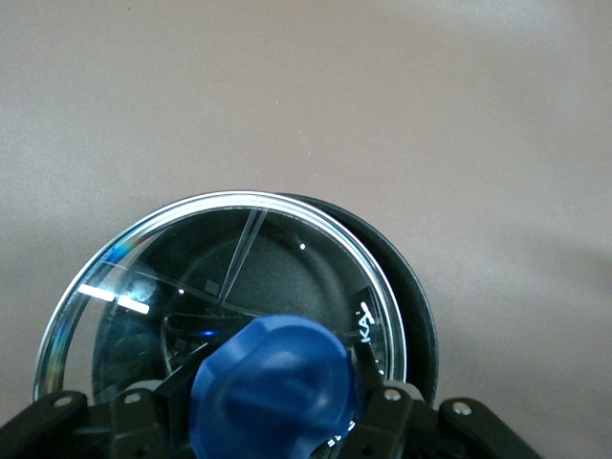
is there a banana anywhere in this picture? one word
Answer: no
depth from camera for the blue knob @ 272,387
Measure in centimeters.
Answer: 12.9
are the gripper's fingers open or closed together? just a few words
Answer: open, fingers apart
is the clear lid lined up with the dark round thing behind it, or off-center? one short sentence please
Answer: the lid is off-center, with the dark round thing showing past its right edge.
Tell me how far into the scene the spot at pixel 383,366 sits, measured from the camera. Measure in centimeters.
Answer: 19.0
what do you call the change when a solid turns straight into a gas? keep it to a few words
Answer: sublimation
